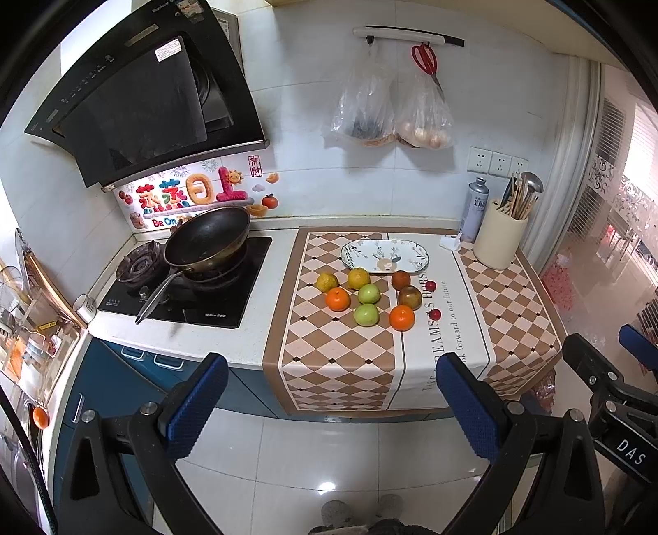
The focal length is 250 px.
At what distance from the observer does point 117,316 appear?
2.211 feet

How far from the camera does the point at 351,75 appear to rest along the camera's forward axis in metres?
0.491

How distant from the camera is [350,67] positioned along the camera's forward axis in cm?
48.3

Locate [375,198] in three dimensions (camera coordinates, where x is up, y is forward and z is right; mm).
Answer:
(291, 868, 158)

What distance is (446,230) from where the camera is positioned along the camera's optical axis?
90.5 centimetres

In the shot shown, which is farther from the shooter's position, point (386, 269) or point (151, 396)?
point (151, 396)

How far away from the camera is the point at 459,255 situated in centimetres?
80.2

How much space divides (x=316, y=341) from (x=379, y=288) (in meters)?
0.245

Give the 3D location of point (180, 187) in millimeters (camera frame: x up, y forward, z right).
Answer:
(375, 843, -613)

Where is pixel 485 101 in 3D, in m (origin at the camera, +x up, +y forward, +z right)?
(0.573, 0.542, 0.493)

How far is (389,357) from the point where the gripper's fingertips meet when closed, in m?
0.472

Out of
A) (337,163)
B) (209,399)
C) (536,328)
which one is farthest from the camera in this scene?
(337,163)

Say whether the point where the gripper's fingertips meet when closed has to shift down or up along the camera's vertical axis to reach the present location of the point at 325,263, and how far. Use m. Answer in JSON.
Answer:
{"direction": "up", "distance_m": 0.087}

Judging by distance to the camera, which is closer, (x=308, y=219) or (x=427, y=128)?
(x=427, y=128)

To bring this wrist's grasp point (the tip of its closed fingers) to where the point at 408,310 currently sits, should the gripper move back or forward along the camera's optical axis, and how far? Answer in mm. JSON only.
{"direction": "forward", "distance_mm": 466}

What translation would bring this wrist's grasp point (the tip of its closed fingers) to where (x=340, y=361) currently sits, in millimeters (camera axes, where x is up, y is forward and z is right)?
(-154, 431, 20)

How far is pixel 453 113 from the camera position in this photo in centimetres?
60.2

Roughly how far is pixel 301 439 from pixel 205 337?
0.798 metres

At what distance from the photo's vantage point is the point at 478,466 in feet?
2.818

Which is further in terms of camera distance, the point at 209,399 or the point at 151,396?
the point at 151,396

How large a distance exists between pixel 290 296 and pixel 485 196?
723mm

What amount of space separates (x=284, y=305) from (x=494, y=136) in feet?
2.923

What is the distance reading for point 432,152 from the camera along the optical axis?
0.713m

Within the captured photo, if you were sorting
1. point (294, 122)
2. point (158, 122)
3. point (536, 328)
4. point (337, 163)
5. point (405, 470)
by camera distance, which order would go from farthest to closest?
point (405, 470), point (337, 163), point (294, 122), point (536, 328), point (158, 122)

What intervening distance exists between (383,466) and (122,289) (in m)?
1.401

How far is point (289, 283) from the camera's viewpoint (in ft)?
2.459

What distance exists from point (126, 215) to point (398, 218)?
128.8 cm
